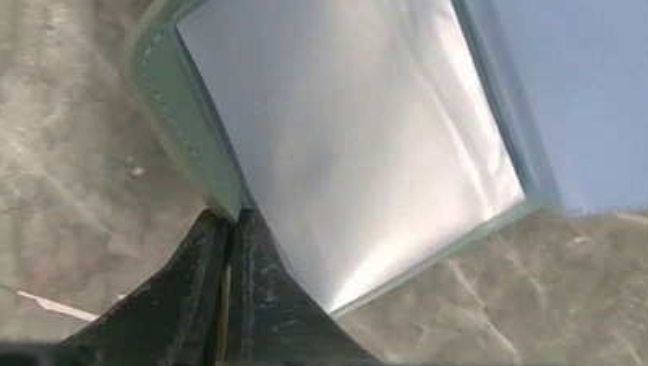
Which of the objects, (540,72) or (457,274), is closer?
(540,72)

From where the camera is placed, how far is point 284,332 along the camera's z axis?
3.30 inches

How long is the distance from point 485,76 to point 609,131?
0.029m

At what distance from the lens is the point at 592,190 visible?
0.162 metres

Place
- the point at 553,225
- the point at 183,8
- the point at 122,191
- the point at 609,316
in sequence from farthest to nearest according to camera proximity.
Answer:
the point at 609,316 > the point at 553,225 > the point at 122,191 > the point at 183,8

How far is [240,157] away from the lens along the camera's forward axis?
149 mm

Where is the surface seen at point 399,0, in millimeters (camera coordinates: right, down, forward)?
(15, -37, 143)

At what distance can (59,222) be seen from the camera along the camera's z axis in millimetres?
162

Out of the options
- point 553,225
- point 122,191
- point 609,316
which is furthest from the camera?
point 609,316

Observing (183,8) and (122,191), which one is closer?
(183,8)

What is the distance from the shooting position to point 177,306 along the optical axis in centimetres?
9.1

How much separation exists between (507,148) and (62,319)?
0.382 ft

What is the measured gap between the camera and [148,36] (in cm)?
14.2

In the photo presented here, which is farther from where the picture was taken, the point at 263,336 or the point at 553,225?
the point at 553,225

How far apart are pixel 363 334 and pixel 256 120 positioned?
0.078 m

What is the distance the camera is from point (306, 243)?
0.520ft

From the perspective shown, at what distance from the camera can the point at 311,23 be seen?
0.465 ft

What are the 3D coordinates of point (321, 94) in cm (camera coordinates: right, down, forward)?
(-0.1, -1.9, 14.7)

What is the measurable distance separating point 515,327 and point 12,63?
0.499 ft

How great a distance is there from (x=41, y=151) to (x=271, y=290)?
0.081m

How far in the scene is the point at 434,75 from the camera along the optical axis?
150 mm

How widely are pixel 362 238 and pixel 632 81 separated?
65mm

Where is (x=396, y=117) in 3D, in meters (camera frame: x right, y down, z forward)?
(0.015, -0.014, 0.152)
